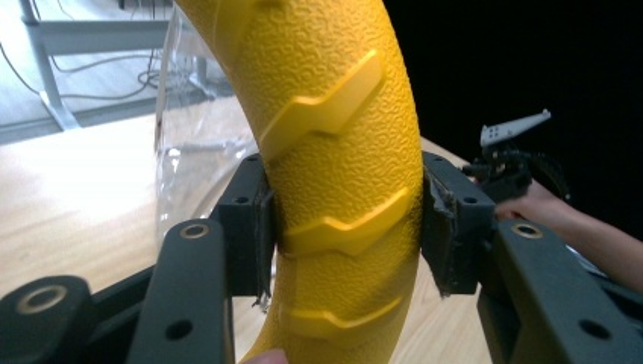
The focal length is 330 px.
<question>How far does the camera sit from pixel (x=516, y=106)?
a) 86.2 inches
b) 60.3 inches
c) 42.2 inches</question>
<answer>c)</answer>
<question>What's the depth of pixel (x=217, y=269) in this frame?
a) 3.9 inches
b) 9.5 inches
c) 6.1 inches
d) 2.5 inches</question>
<answer>d)</answer>
<question>Tell me the distance between the camera and pixel (x=530, y=205).
a) 35.7 inches
b) 17.5 inches
c) 8.6 inches</question>
<answer>b)</answer>
<question>How far does the camera sit from pixel (x=610, y=178)?
a) 39.4 inches
b) 75.9 inches</question>
<answer>a)</answer>
<question>Which lies at a shorter distance from the camera: pixel (x=143, y=147) or pixel (x=301, y=62)?
a) pixel (x=301, y=62)
b) pixel (x=143, y=147)</question>
<answer>a)</answer>
<question>Tell me how far into the scene pixel (x=64, y=187) sits, measured from the camera.
a) 15.3 inches
b) 27.2 inches</question>
<answer>a)</answer>
<question>distance between pixel (x=516, y=106) and pixel (x=143, y=147)?
a) 155.1 inches
b) 43.1 inches
c) 81.8 inches
d) 294.1 inches</question>
<answer>b)</answer>
